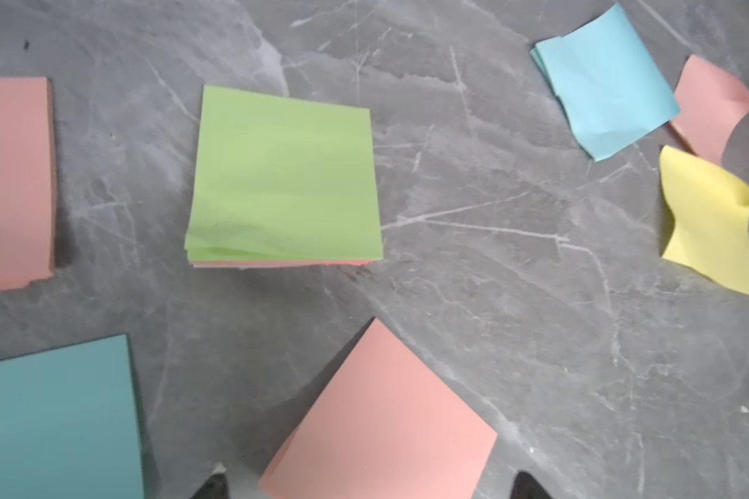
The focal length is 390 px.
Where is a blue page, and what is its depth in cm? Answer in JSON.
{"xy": [597, 65], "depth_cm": 24.7}
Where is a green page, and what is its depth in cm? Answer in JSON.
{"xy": [286, 187], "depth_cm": 16.5}
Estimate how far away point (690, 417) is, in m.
0.214
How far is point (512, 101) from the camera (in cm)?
22.3
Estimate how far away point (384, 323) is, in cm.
17.5
